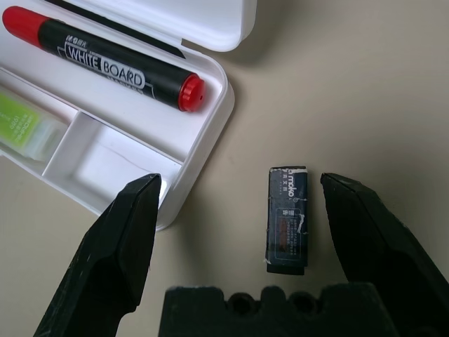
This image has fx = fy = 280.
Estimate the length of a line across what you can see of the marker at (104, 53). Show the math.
Physical size: about 1.6 cm
Endpoints: (96, 72), (109, 42)
Apparent size = sqrt((109 - 96)^2 + (72 - 42)^2) = 33 px
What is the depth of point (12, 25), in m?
0.145
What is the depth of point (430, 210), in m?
0.112
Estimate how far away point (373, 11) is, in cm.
13.0
